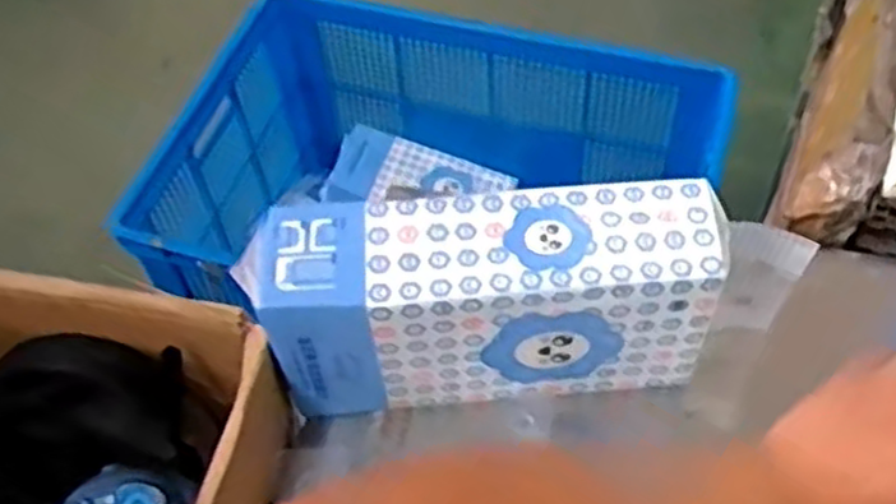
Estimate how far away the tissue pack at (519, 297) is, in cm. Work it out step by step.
Edge pixels: (249, 297), (729, 266)
Real size ≈ 37.6 cm
Apparent size = √((729 − 249)² + (297 − 266)²) = 481 px
Focal length ≈ 920 px
Distance from the camera = focal length × real size / apparent size = 920 × 37.6 / 481 = 71.9 cm
